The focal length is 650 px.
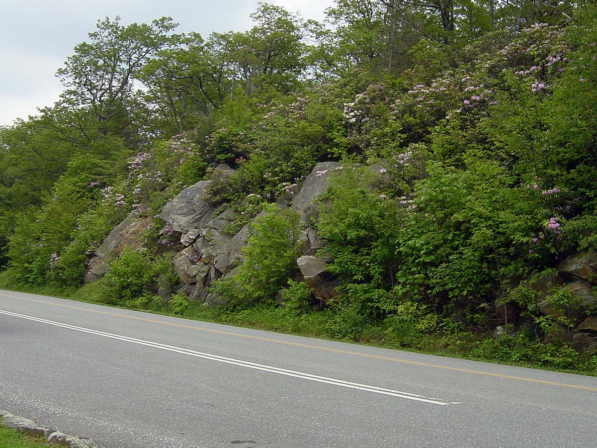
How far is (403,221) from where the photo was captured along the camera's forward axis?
54.2 feet

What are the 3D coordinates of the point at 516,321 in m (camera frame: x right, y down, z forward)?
(4.52, 2.03, 13.72)

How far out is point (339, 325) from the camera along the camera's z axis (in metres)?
16.3

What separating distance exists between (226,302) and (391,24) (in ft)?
49.2

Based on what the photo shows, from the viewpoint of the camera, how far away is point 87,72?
47.0 meters

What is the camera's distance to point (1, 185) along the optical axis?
1839 inches

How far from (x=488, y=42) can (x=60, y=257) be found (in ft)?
71.4

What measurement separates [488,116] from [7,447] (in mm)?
16257

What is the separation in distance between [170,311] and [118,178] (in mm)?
15557

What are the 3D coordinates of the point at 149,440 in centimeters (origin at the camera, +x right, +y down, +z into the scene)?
(-136, 198, 598)

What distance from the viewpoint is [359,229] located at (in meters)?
16.7

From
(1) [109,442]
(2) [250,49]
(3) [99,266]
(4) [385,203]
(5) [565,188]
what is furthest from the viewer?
(2) [250,49]

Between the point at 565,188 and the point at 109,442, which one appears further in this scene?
the point at 565,188

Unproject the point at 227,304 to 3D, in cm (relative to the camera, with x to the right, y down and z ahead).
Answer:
(-222, 252, 2056)

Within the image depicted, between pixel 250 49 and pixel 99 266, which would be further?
pixel 250 49

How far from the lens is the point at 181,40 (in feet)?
137

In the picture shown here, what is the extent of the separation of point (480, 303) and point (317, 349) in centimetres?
398

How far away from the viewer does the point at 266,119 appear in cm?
2687

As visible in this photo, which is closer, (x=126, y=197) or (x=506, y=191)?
(x=506, y=191)

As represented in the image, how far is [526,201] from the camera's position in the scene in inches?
547

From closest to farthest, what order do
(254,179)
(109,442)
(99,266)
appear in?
(109,442), (254,179), (99,266)

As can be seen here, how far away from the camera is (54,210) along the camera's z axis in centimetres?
3529

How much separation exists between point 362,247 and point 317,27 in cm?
2484
